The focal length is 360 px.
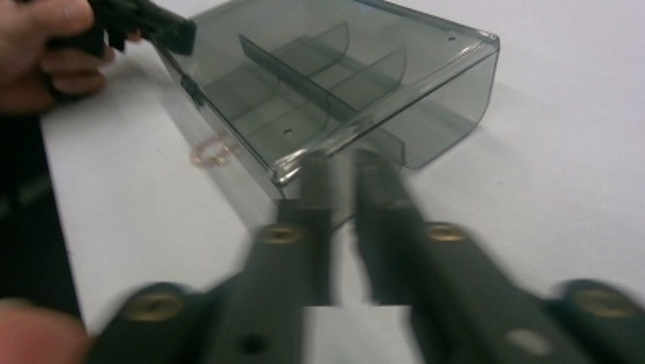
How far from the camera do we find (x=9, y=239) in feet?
1.008

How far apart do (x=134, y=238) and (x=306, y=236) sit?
0.508ft

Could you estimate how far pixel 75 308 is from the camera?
6.68 inches

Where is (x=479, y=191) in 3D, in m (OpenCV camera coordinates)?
(0.075, 0.005, 0.174)

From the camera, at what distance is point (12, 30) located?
0.802 feet

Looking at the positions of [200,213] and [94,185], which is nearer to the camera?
[200,213]

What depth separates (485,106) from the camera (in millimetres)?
201

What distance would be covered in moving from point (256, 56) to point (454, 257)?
254mm

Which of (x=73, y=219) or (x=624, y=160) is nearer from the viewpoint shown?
(x=624, y=160)

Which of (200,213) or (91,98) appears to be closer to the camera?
(200,213)

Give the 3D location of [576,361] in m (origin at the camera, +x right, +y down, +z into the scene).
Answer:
(0.032, 0.023, 0.046)

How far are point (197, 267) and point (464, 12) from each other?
28.1cm

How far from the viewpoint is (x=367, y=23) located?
0.796 feet

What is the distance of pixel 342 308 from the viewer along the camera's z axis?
14.7cm

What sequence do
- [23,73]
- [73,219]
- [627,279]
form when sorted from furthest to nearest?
[23,73], [73,219], [627,279]

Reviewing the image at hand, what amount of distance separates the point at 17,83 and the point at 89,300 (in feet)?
0.736

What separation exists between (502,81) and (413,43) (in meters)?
0.062

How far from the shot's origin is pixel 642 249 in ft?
0.471

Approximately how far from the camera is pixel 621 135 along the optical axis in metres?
0.183

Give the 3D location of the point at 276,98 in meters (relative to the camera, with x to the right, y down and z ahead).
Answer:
(-0.033, -0.059, 0.251)

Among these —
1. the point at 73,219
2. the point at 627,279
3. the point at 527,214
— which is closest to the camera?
the point at 627,279

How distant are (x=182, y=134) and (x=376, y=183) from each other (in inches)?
7.62

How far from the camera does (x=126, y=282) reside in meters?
0.172
